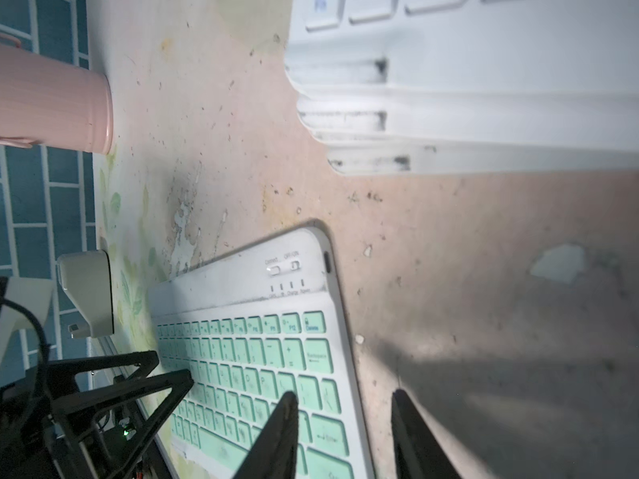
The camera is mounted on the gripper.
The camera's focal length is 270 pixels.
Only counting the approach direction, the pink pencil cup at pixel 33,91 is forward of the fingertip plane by 24.0 centimeters.
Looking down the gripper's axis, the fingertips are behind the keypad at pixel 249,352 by 5.7 centimeters.
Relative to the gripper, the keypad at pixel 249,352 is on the left.
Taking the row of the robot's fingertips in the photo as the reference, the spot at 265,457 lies below it.
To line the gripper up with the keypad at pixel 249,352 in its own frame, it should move 5.4 centimeters to the left and 3.9 centimeters down.
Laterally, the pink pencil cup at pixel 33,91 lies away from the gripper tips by 30.5 centimeters to the left.
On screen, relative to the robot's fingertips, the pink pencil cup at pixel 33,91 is higher.
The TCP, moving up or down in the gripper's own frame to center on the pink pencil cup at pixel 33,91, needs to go 9.9 centimeters up.
